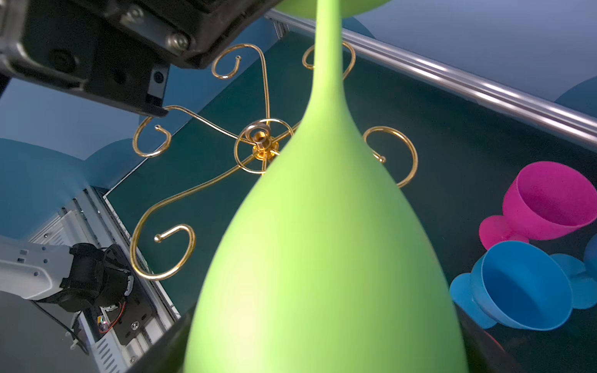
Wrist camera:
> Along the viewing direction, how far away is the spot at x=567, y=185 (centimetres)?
It's 32 cm away.
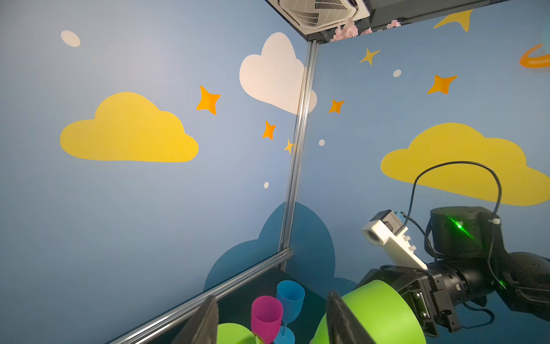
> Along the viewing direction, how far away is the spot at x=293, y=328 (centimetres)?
It's 65 cm away.
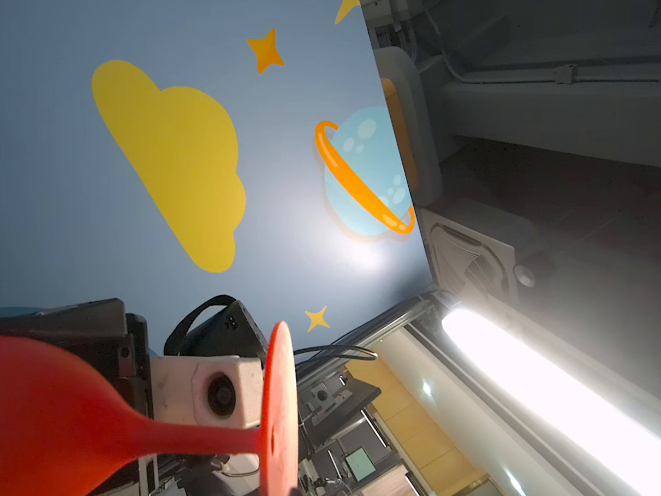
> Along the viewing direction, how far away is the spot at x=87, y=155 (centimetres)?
It's 53 cm away.
